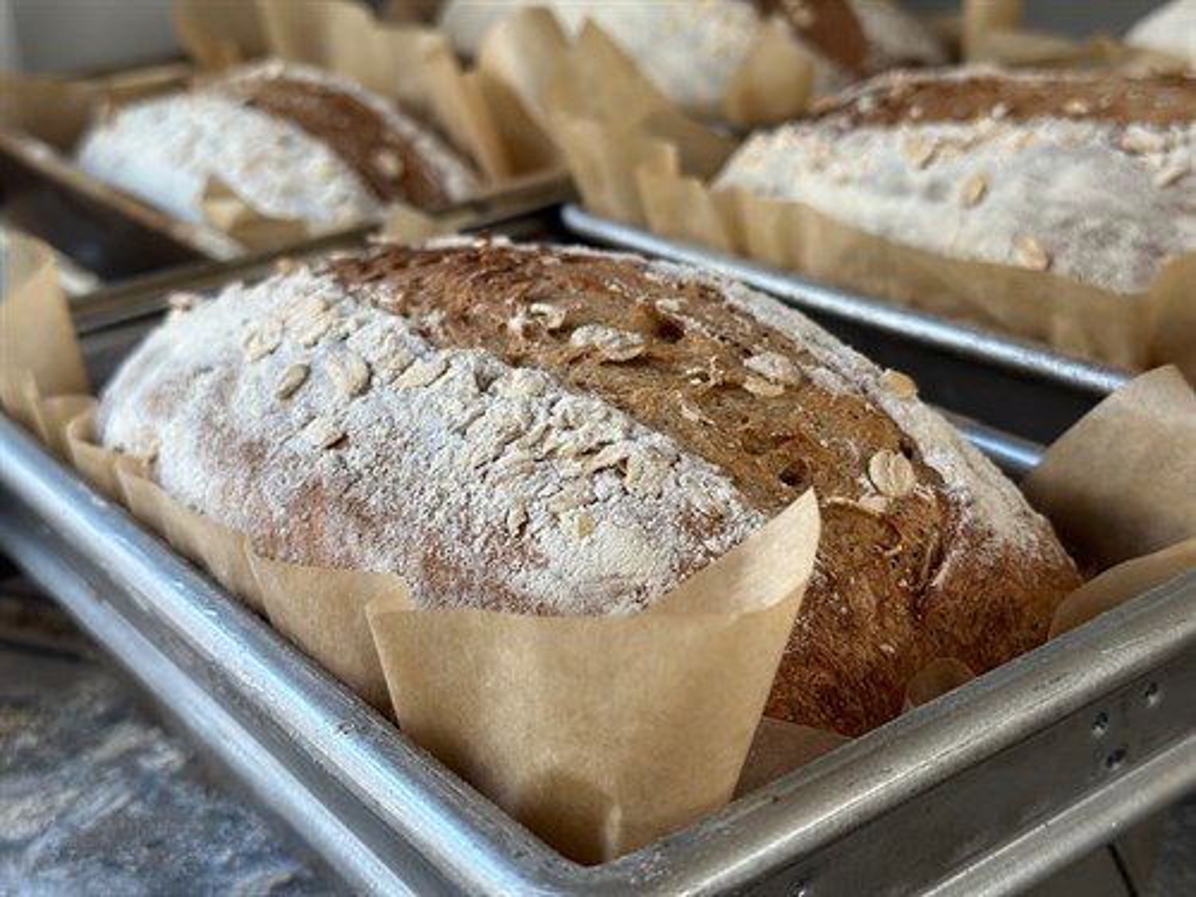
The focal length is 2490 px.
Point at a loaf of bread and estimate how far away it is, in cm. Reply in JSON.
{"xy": [587, 455], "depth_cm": 49.7}
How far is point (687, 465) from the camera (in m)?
0.49
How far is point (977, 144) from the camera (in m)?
0.69
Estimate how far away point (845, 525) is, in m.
0.49
